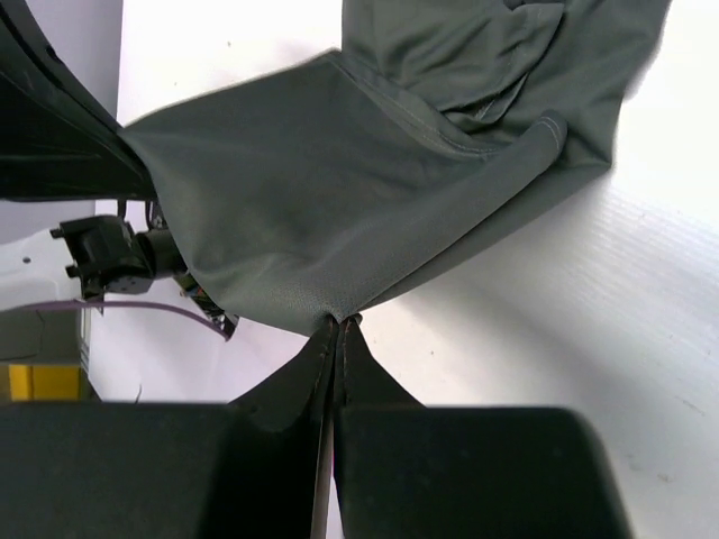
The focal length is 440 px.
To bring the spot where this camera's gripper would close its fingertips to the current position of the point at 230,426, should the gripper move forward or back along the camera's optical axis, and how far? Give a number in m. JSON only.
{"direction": "back", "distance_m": 0.116}

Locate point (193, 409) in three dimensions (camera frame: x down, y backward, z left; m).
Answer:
(0.010, -0.033, 0.013)

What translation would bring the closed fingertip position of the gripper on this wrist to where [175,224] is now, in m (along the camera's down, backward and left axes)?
(-0.042, -0.068, 0.085)

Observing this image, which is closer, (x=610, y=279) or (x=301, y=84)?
(x=610, y=279)

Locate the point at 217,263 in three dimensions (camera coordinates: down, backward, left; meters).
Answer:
(-0.006, -0.205, 0.066)

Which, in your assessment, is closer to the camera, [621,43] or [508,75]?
[621,43]

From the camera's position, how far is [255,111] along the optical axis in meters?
0.273

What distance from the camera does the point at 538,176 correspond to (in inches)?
10.44

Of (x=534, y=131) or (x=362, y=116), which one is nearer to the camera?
(x=534, y=131)

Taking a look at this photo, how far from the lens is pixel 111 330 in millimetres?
874

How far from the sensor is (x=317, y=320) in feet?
0.498

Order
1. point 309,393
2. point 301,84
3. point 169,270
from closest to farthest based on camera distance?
point 309,393 → point 301,84 → point 169,270

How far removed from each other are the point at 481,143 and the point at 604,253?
0.104 metres

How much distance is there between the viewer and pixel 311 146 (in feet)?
0.891

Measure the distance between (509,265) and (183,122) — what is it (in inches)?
8.92

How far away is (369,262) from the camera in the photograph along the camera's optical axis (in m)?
0.180

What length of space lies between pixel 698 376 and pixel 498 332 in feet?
0.391

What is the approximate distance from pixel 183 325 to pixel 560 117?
1.878ft

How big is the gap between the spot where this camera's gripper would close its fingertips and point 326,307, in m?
0.009

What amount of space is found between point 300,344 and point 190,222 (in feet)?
0.907

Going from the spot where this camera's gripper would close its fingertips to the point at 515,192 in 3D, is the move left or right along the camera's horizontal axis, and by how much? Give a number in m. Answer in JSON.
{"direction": "right", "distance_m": 0.097}

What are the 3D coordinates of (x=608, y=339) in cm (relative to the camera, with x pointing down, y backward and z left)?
(4.0, -27.4, -15.6)

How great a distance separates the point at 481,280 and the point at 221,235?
0.193 meters

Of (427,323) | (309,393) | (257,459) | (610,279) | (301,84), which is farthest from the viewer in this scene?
(427,323)

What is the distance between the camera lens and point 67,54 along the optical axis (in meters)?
0.612

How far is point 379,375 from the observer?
92 mm

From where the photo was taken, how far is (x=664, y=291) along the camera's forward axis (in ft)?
0.818
